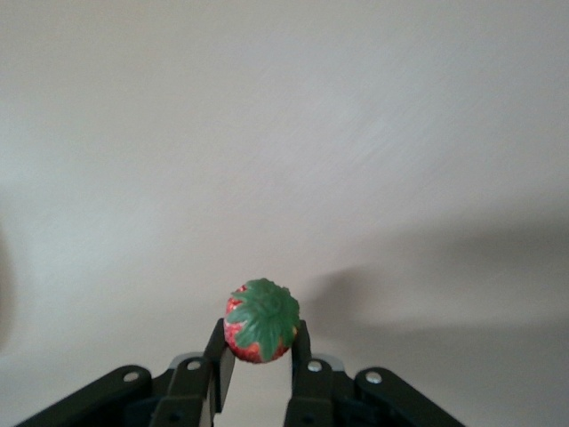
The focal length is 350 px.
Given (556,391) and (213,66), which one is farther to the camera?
(213,66)

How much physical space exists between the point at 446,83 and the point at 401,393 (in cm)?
13.1

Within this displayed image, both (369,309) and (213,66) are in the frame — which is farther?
(213,66)

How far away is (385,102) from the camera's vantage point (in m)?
0.17

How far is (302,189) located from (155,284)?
0.13 m

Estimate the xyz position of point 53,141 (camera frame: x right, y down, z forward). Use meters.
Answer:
(-0.188, -0.059, 0.274)

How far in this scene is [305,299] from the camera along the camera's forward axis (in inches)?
7.71

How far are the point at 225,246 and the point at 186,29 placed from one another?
0.14 metres

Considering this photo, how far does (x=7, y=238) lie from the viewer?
1.040 feet

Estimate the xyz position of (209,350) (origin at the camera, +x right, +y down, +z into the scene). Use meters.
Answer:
(-0.030, 0.052, 0.131)

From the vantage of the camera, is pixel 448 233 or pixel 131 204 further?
pixel 131 204

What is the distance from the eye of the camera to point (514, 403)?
0.516 feet

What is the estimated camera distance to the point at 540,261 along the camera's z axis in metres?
0.15

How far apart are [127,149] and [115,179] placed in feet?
0.08

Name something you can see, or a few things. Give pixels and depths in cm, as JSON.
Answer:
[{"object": "strawberry", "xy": [261, 322], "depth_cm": 13.6}]

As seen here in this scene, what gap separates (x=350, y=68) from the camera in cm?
17.2

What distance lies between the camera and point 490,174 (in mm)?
152

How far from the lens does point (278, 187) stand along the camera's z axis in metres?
0.20
